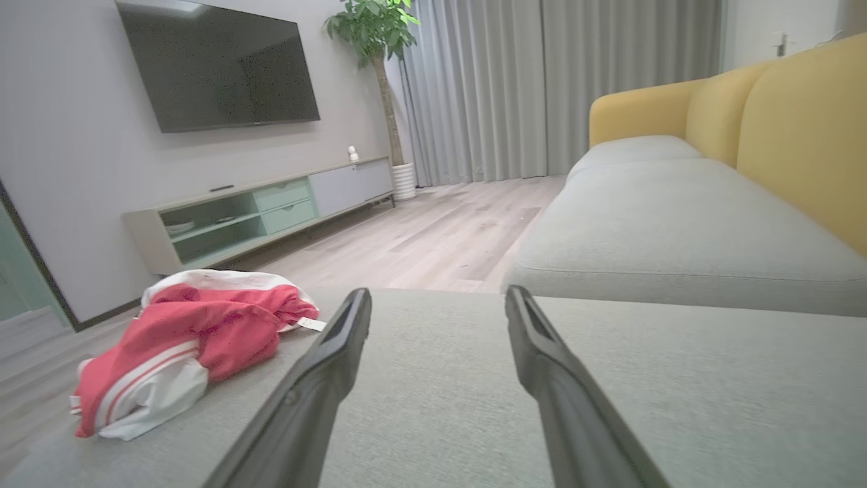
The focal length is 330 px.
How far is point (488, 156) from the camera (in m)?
3.896
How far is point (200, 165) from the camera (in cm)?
210.3
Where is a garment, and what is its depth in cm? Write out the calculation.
Position in the image: (190, 333)
Opposite edges: (147, 289), (206, 388)
Apparent size = sqrt((206 - 147)**2 + (388 - 289)**2) = 115 px
Physical size ~ 13.1 cm
Distance from the camera = focal length * physical size / apparent size = 330 * 13.1 / 115 = 37.6 cm
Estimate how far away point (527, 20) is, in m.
3.185
